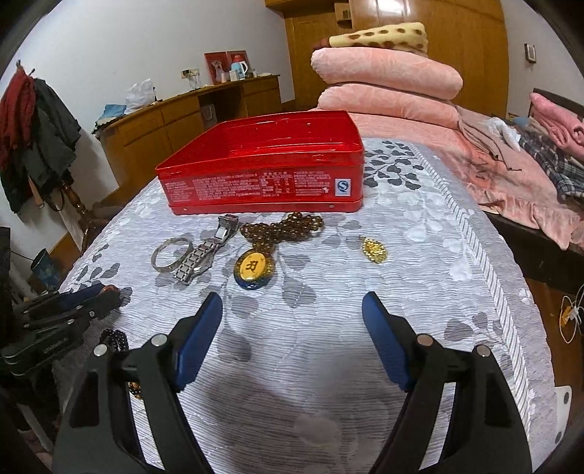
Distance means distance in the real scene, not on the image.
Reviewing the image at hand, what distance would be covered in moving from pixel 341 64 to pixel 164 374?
3.364ft

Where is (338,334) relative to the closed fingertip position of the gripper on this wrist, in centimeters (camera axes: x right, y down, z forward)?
(2.9, 2.6, 0.7)

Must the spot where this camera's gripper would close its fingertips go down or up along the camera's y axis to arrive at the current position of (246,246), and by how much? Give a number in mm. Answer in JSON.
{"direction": "up", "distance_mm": 30}

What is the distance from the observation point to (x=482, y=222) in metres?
0.195

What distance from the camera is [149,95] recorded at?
3.884 feet

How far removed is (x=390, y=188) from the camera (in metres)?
0.261

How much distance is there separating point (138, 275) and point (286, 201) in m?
0.180

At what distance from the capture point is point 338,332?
0.138 m

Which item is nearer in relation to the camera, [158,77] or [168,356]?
[168,356]

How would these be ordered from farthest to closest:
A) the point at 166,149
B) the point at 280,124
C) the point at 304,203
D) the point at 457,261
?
the point at 166,149
the point at 280,124
the point at 304,203
the point at 457,261

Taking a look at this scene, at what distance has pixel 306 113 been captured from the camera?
364 millimetres

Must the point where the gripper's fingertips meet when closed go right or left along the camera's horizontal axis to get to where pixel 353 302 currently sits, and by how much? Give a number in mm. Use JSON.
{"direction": "right", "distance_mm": 43}

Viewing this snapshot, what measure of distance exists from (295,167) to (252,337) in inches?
6.07

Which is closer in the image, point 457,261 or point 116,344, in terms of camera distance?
point 116,344

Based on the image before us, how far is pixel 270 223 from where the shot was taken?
9.21 inches

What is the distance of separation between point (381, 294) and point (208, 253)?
6.04 inches

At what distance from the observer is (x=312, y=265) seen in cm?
18.4

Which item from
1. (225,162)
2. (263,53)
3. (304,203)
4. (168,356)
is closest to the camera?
(168,356)

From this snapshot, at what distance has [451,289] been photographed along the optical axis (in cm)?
14.4

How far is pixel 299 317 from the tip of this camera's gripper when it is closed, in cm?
2.8

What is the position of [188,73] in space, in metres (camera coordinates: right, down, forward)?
(-1.083, -1.735, 1.676)

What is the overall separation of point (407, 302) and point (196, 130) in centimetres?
195.4

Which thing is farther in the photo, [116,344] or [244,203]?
[244,203]

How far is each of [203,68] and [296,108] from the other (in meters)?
1.913

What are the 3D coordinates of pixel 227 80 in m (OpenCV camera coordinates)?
(-0.674, -1.645, 1.827)

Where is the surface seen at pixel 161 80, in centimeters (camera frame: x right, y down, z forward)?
(-125.1, -151.2, 145.4)

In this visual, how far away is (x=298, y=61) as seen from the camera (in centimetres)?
303.3
